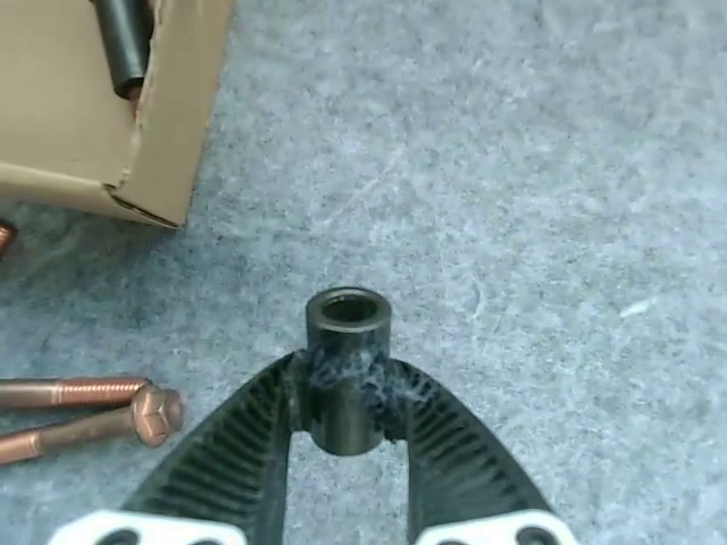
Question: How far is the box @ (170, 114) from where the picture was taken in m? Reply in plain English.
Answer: Relative to the camera, the box @ (170, 114) sits at a depth of 0.149 m.

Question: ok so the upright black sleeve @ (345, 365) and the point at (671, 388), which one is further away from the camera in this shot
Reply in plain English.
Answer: Of the upright black sleeve @ (345, 365) and the point at (671, 388), the one sitting further away is the point at (671, 388).

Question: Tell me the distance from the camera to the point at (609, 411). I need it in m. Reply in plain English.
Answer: As far as I can tell, the point at (609, 411) is 0.175 m from the camera.

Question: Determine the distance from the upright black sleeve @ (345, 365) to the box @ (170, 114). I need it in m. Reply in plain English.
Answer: From the upright black sleeve @ (345, 365) to the box @ (170, 114) it is 0.094 m.

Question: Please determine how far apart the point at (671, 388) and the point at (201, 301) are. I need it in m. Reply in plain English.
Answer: The point at (201, 301) lies at a distance from the point at (671, 388) of about 0.164 m.

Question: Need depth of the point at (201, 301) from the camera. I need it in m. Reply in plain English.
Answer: In camera coordinates, the point at (201, 301) has a depth of 0.179 m.

